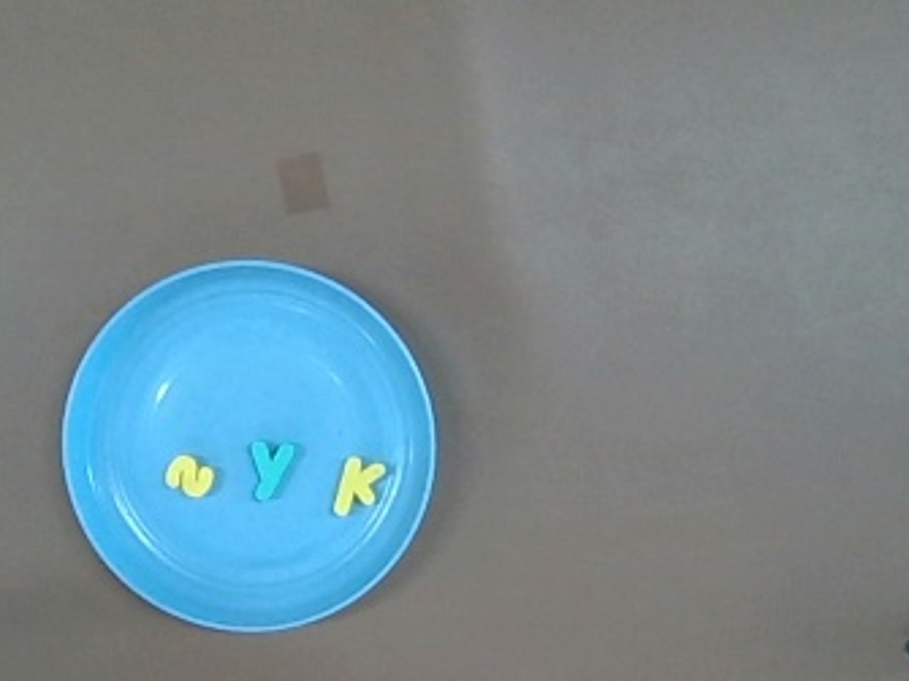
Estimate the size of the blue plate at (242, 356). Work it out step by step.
True size: about 19.9 cm
Opposite edges: (63, 446), (435, 446)
Size in the image = 435 - 63 = 372 px
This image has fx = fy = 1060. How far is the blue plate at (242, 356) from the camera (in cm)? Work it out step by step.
Depth = focal length * true size / size in the image = 1060 * 19.9 / 372 = 56.7 cm
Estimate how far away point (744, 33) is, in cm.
56.1
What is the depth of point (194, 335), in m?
0.571
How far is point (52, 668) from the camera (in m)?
0.597
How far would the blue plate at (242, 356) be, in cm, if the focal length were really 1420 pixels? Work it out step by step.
Depth = focal length * true size / size in the image = 1420 * 19.9 / 372 = 76.0 cm
